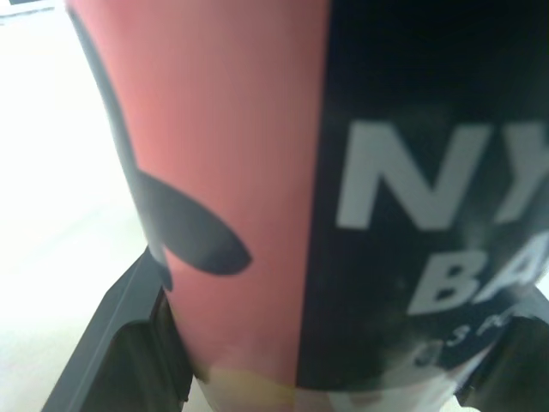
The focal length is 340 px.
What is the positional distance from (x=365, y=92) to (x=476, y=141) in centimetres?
1.4

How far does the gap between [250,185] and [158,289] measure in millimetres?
33

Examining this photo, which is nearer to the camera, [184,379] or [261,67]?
[261,67]

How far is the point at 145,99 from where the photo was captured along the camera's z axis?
1.63 inches

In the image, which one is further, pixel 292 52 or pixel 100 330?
pixel 100 330

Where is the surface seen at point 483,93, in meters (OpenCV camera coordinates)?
(0.022, -0.012, 0.035)

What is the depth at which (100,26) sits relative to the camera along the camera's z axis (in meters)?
0.039

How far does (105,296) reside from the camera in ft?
0.200

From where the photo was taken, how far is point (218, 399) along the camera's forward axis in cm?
6.8

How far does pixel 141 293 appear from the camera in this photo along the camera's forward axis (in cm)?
6.2

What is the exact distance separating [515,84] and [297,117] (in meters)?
0.023

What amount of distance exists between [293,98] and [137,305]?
46 millimetres

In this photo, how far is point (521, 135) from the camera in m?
0.038

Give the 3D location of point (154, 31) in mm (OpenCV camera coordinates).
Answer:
(-13, -19, 36)

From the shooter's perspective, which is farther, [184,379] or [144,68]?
[184,379]

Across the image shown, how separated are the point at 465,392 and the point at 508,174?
0.162 ft

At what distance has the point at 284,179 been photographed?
1.59 inches

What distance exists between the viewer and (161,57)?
0.038 m

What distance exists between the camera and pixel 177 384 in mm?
66

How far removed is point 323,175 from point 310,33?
0.049 ft

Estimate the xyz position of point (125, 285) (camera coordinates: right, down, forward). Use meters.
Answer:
(-0.028, 0.015, 0.063)
